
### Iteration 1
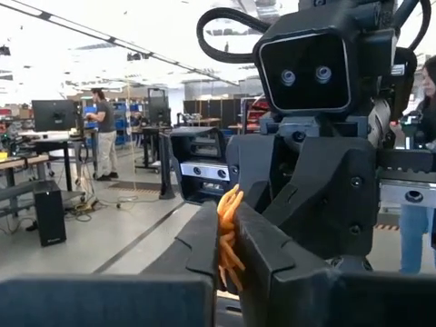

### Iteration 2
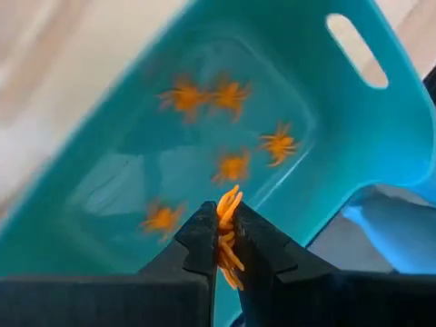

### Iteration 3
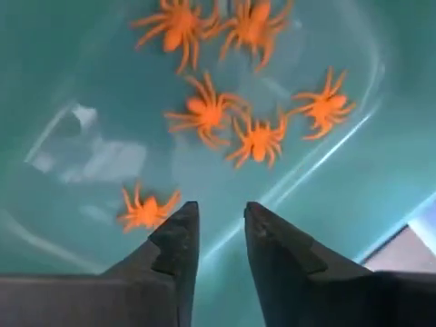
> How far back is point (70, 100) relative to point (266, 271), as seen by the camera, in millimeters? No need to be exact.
approximately 24 millimeters
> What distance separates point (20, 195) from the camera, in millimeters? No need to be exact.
approximately 119 millimeters
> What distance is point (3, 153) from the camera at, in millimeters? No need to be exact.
approximately 108 millimeters
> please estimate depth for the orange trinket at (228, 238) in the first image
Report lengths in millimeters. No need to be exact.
approximately 92 millimeters
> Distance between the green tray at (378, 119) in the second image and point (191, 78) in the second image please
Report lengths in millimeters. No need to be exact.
approximately 111 millimeters
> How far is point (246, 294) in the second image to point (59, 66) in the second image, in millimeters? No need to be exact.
approximately 155 millimeters
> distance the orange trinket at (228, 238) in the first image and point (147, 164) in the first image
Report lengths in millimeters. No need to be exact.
approximately 6107 millimeters
